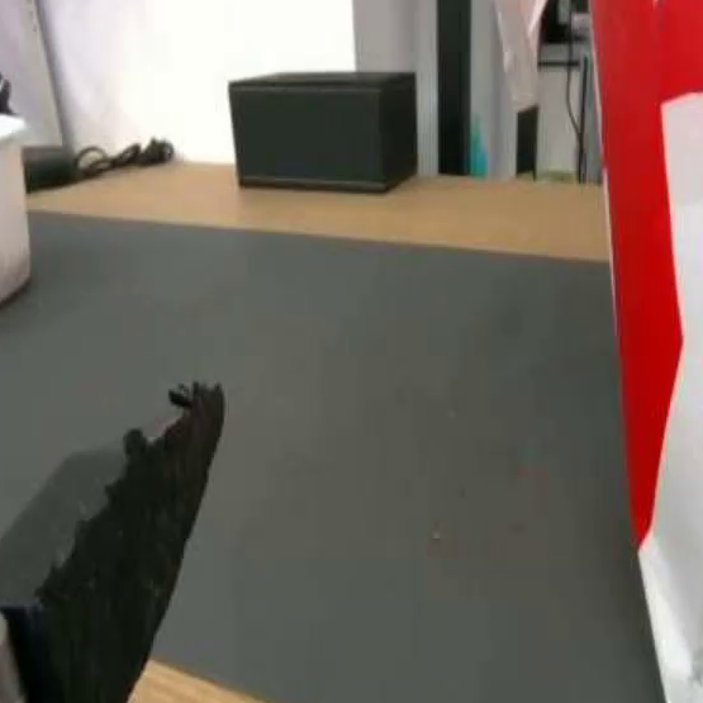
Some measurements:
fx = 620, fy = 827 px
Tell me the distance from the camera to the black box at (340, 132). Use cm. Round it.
around 72 cm
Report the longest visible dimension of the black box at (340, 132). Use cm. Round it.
around 23 cm
